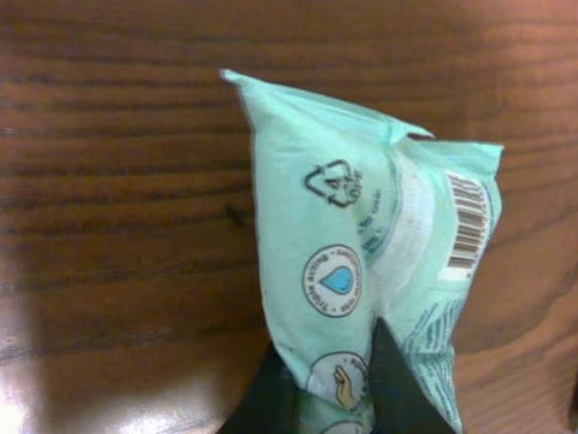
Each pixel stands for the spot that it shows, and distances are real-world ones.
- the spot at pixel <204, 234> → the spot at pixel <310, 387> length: 0.047 meters
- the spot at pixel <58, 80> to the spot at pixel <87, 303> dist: 0.049 meters
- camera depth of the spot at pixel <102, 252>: 0.093 meters
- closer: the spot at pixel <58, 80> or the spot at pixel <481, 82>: the spot at pixel <58, 80>
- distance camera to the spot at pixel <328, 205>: 0.073 meters
